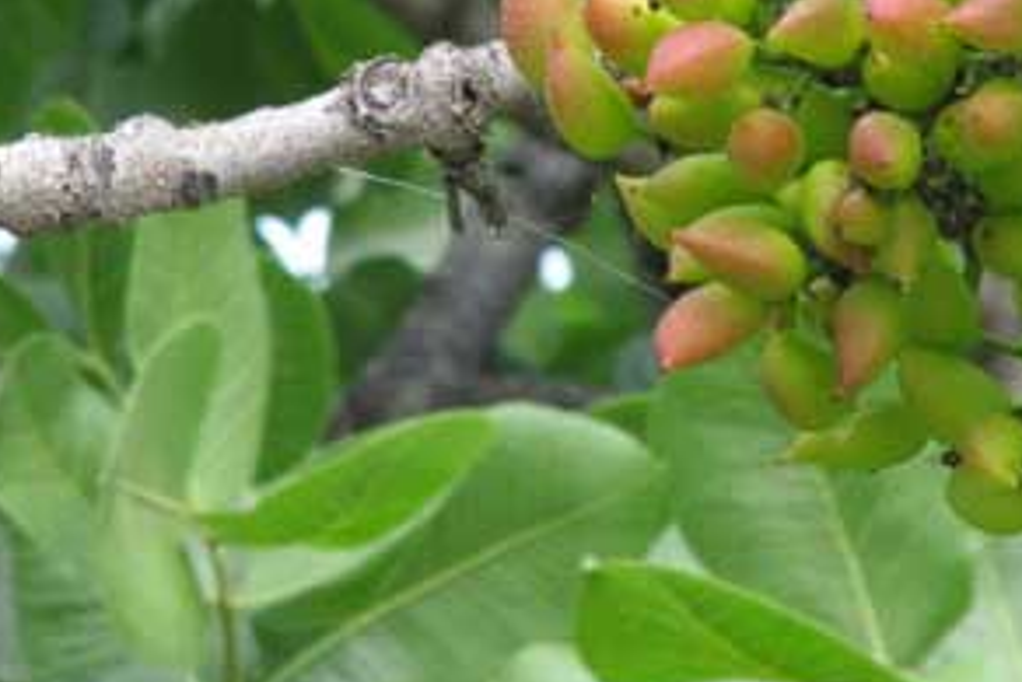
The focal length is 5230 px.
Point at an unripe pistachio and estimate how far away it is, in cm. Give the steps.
Pixel: (862, 438)
Opposite edges: (789, 456), (925, 431)
Span in pixels = sqrt((925 - 789)**2 + (456 - 431)**2) = 138 px
True span ~ 2.1 cm
Depth = focal length * true span / span in pixels = 5230 * 2.1 / 138 = 79.6 cm
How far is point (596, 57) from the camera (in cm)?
74.8
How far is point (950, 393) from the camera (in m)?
0.759
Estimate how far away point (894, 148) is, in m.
0.729
